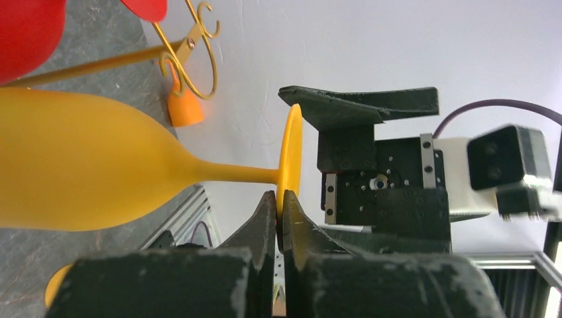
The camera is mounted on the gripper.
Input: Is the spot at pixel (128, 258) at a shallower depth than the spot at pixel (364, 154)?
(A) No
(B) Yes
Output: B
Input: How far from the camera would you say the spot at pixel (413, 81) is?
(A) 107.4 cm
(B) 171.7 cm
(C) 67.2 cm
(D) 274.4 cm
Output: C
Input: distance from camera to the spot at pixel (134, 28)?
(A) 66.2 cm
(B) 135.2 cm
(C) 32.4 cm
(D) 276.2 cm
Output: A
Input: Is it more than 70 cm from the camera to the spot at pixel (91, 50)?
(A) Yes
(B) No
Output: B
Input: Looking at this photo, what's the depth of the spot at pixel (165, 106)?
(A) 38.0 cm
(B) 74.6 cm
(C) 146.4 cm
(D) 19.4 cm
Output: B
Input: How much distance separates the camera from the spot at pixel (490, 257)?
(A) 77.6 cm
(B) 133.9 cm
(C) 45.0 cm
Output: A
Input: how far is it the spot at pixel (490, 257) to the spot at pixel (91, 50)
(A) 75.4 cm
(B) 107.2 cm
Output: B
